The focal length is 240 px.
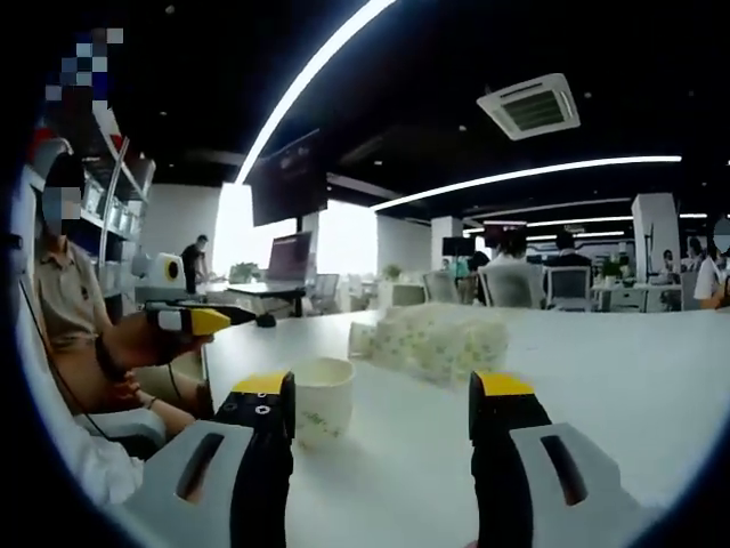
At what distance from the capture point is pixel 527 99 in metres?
1.581

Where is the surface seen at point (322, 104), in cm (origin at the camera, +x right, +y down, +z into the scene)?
(-67.8, -200.9, 244.4)

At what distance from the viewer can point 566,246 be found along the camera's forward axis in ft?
6.725

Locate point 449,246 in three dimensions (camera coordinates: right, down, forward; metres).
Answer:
(1.249, -0.366, 4.020)

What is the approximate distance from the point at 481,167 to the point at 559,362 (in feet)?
13.231

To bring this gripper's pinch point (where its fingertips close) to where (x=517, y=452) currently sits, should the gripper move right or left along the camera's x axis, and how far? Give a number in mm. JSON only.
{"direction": "right", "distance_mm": 29}

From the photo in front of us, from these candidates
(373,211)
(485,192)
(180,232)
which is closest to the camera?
(180,232)

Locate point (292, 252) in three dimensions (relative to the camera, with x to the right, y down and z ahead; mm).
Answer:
(-407, -70, 1115)

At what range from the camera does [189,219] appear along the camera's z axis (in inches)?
144.63

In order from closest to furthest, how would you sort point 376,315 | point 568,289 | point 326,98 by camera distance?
point 376,315 < point 568,289 < point 326,98

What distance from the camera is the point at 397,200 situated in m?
5.179

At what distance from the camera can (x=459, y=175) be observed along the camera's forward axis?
4016 millimetres

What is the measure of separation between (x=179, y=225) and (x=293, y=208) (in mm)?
4304

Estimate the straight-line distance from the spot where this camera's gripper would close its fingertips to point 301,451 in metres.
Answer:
0.161

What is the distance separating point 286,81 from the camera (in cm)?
194.5

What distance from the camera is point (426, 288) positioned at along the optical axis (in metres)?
2.403

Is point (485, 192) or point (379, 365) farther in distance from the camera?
point (485, 192)

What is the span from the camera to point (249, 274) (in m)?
2.710

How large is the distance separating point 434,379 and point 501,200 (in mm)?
5534

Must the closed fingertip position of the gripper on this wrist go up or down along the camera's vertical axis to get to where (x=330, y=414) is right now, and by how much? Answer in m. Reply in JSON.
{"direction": "down", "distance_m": 0.072}

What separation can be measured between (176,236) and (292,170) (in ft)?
13.942

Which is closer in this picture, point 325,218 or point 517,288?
point 517,288

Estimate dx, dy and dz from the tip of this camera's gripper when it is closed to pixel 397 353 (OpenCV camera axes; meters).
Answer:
(0.026, 0.103, 0.298)

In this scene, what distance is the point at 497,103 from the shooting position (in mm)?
1763

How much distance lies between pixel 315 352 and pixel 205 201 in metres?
5.041

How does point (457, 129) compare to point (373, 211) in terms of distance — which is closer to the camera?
point (457, 129)

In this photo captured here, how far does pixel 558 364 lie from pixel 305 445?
1.466 ft
